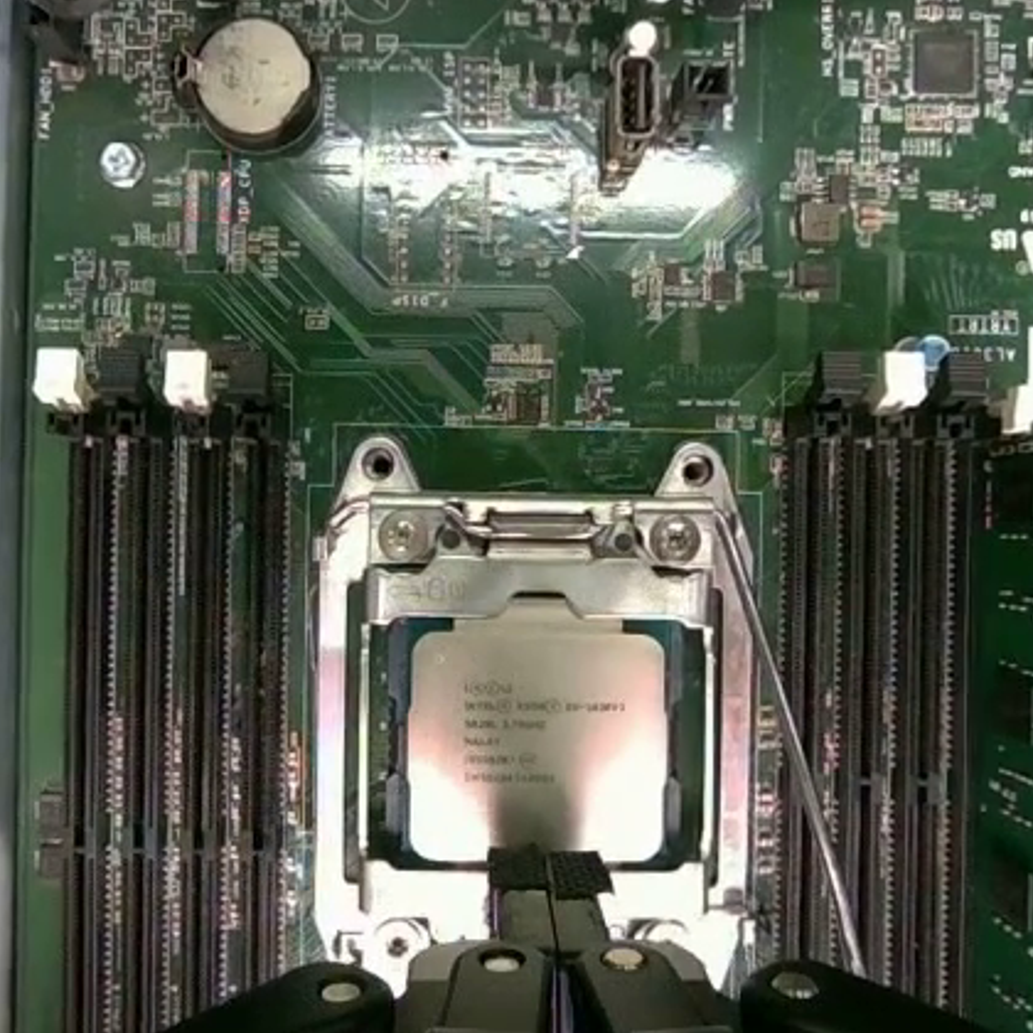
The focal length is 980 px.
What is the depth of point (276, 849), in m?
0.17
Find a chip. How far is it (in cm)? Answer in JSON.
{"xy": [943, 52], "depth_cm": 17.3}
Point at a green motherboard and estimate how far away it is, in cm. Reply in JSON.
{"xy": [441, 276], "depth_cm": 17.1}
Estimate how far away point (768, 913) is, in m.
0.17
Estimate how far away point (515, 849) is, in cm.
15.4
